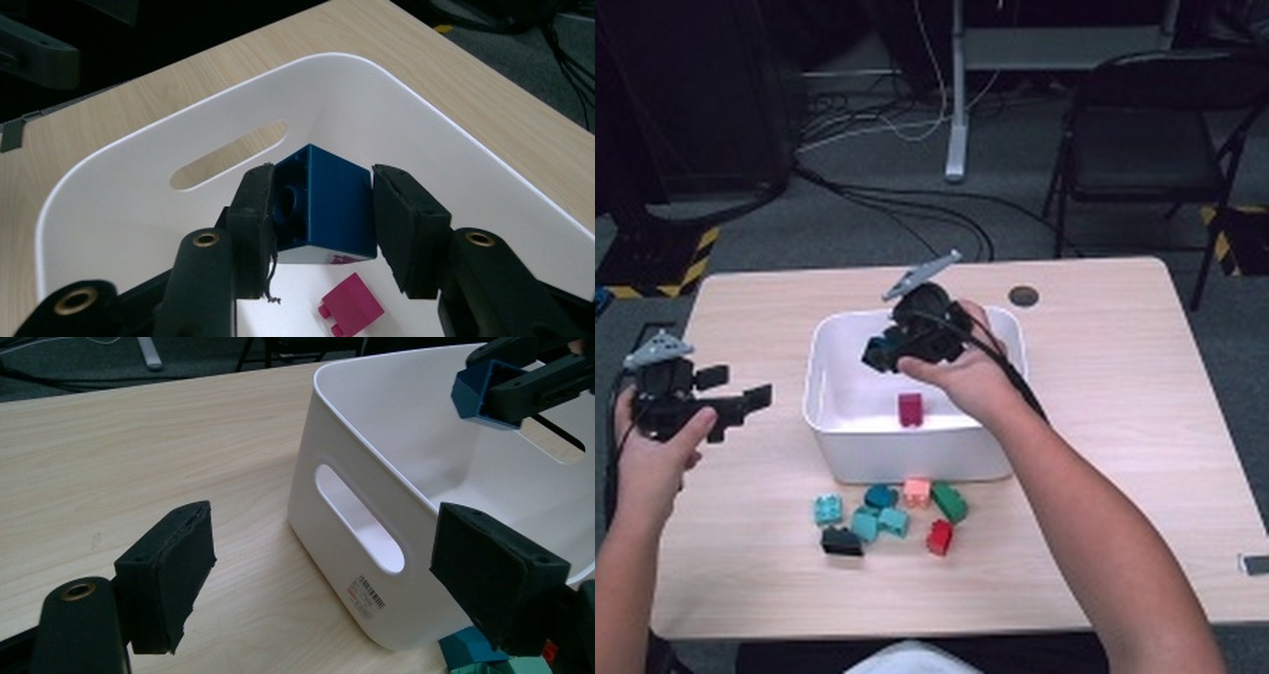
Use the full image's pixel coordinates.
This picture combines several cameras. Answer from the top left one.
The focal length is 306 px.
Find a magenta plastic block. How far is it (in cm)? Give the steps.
Pixel: (351, 308)
Opposite edges: (332, 319), (370, 292)
Span in pixels = sqrt((370 - 332)^2 + (319 - 292)^2) = 47 px
Actual span ≈ 3.3 cm
Distance from the camera = focal length * actual span / span in pixels = 306 * 3.3 / 47 = 21.5 cm
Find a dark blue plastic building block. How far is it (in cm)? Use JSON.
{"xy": [330, 204], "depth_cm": 8.9}
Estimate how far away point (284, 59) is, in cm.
40.2
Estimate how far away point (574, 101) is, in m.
1.181
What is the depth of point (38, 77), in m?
0.137
